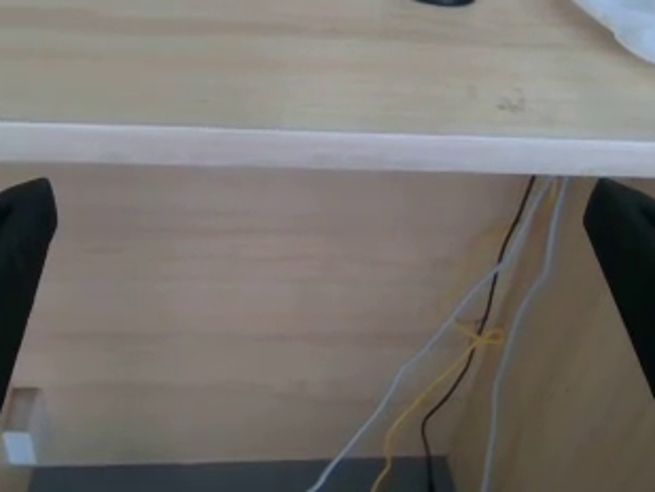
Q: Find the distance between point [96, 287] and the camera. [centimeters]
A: about 93.2 cm
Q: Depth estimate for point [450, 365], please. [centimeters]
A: about 109.6 cm
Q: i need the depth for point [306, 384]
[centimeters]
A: about 112.0 cm
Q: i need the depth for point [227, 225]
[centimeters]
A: about 88.8 cm
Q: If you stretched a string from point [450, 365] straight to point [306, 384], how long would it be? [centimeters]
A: about 23.0 cm
